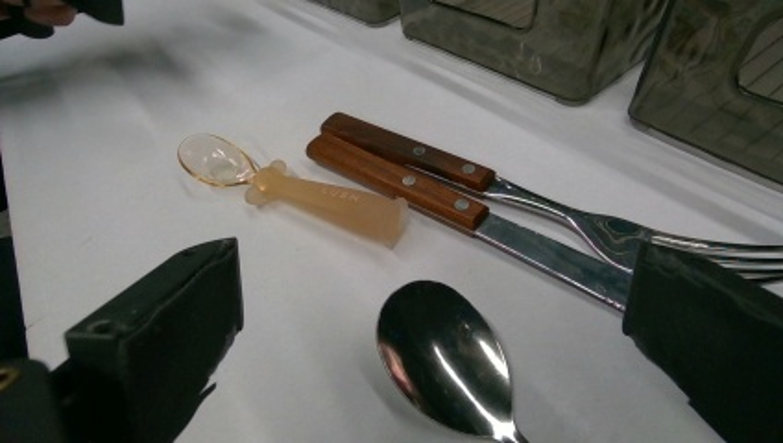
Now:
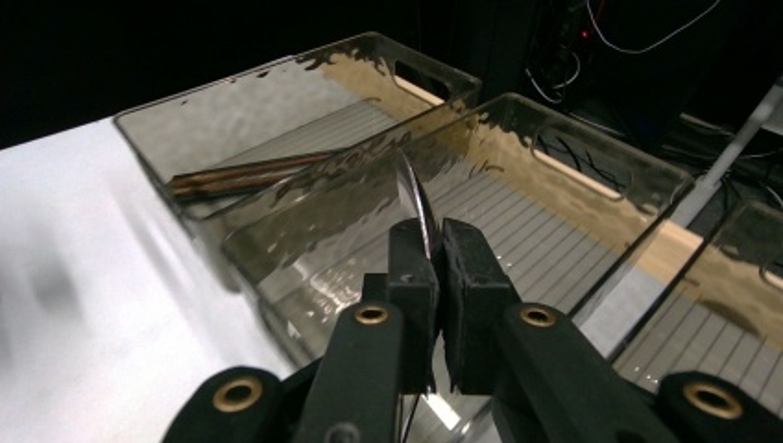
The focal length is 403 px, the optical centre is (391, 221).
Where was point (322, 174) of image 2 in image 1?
out of view
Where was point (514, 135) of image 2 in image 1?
out of view
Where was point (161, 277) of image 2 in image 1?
[308, 27]
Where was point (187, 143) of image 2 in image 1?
out of view
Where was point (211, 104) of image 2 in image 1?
out of view
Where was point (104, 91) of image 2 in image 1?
out of view
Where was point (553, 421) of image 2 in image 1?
on the gripper
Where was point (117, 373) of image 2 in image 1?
[291, 73]
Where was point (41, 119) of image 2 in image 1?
out of view
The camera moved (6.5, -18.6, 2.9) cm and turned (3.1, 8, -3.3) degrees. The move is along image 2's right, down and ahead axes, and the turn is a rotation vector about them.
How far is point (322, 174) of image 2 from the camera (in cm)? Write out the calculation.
Same point in image 1: out of view, so can't triangulate
Depth by eye ≈ 26.8 cm
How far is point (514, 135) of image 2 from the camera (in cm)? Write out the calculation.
Same point in image 1: out of view, so can't triangulate
Depth by eye ≈ 35.2 cm
